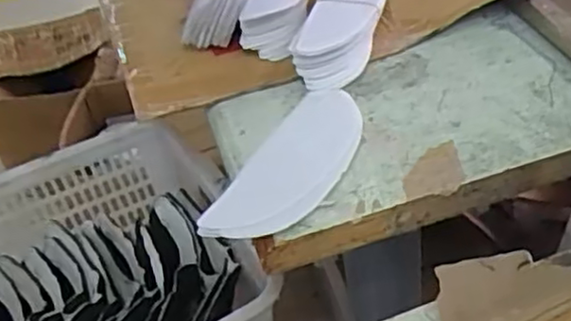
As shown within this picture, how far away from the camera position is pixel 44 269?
0.927 meters

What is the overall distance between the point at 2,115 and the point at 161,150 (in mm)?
796

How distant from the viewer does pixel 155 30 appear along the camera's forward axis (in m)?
1.101

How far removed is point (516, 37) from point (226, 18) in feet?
1.167

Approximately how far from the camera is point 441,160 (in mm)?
663

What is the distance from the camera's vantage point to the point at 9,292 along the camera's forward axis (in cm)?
92.4

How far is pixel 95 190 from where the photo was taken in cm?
104.9

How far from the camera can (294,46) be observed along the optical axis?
786mm

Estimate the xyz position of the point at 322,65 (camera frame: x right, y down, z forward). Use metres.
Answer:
(0.043, -0.107, 0.776)

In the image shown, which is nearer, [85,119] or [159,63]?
[159,63]

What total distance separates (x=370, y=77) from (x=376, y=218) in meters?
0.216

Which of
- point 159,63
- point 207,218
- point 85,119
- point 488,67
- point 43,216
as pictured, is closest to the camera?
point 207,218

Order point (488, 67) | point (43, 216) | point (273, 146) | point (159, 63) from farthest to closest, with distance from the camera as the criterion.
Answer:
1. point (43, 216)
2. point (159, 63)
3. point (488, 67)
4. point (273, 146)

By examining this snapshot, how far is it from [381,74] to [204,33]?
228 mm

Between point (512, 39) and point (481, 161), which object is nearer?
point (481, 161)

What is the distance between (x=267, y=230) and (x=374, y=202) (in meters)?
0.103

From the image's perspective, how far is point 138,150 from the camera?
3.407ft

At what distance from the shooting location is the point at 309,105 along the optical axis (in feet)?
2.480

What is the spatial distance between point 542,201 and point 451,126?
2.353ft

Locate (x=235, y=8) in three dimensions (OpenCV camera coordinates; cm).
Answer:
(-5.8, -18.4, 84.8)

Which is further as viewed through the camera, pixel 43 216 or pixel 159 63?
pixel 43 216

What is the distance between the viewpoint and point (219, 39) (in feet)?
2.810

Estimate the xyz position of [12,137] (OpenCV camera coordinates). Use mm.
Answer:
(-622, -52, 1684)
